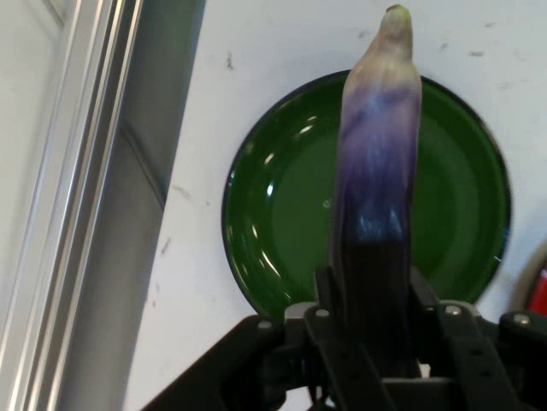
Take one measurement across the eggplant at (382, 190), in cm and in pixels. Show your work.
Actual size ≈ 2.4 cm
Opposite edges: (335, 190), (413, 191)
Size in pixels = √((413 - 335)² + (191 - 190)²) = 78 px
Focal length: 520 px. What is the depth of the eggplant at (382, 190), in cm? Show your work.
Depth = focal length · actual size / size in pixels = 520 · 2.4 / 78 = 16.0 cm
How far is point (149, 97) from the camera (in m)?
0.675
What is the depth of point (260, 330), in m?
0.132
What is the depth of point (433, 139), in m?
0.405
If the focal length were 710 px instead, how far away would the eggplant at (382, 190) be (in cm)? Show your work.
Depth = focal length · actual size / size in pixels = 710 · 2.4 / 78 = 21.8 cm
